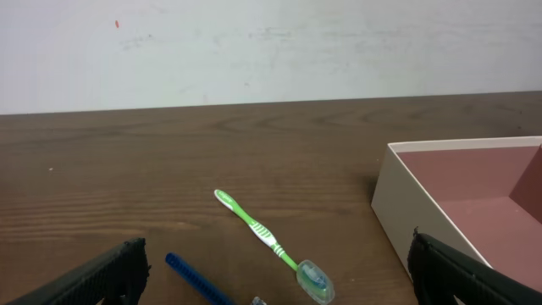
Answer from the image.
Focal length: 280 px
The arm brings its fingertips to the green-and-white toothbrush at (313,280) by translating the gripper 1.4 inches to the right, 5.1 inches down and 3.7 inches forward.
